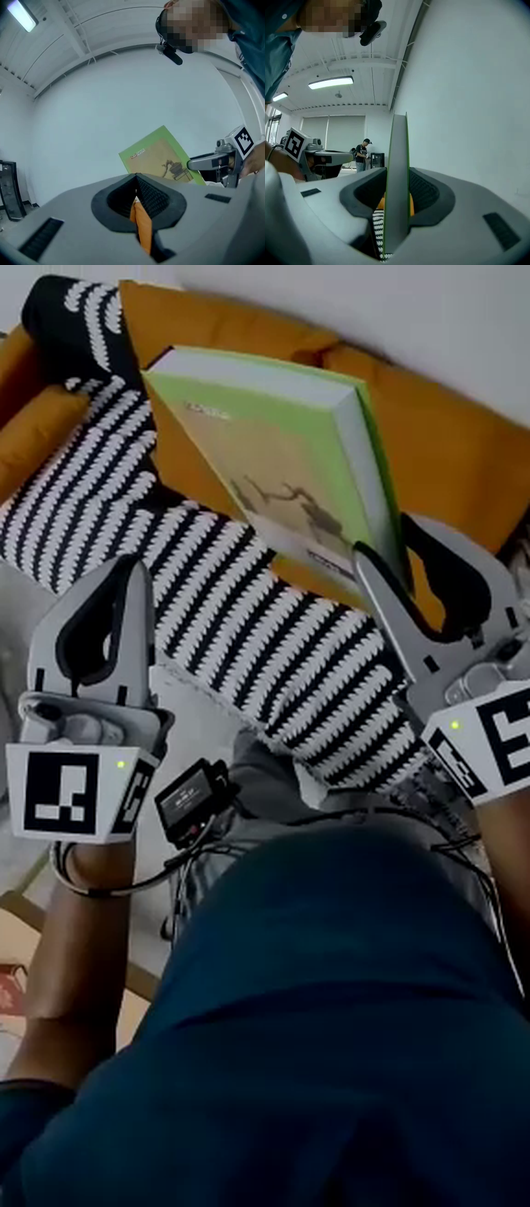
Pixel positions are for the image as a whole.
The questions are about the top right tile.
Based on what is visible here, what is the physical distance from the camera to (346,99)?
7.517 feet

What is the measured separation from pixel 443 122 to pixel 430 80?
425 mm

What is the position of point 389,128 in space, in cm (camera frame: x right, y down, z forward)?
(-29.5, -16.2, 284.9)

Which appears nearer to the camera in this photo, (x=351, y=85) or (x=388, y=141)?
(x=351, y=85)

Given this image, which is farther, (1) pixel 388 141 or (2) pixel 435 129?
(1) pixel 388 141

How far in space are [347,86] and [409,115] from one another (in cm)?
192.3

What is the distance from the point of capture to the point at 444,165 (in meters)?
0.480

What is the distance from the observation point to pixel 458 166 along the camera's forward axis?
360 millimetres

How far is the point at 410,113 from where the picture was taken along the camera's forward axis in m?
1.155

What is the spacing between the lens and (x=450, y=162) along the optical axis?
43.3 centimetres

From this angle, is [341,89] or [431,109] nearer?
[431,109]

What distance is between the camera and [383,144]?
8.846 feet

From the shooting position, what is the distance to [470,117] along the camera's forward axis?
302 mm

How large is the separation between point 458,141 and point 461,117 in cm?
13.8

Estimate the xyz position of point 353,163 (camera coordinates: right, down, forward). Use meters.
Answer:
(-1.624, 1.167, 2.591)

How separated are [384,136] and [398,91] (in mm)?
1573

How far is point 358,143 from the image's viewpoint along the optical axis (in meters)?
2.694
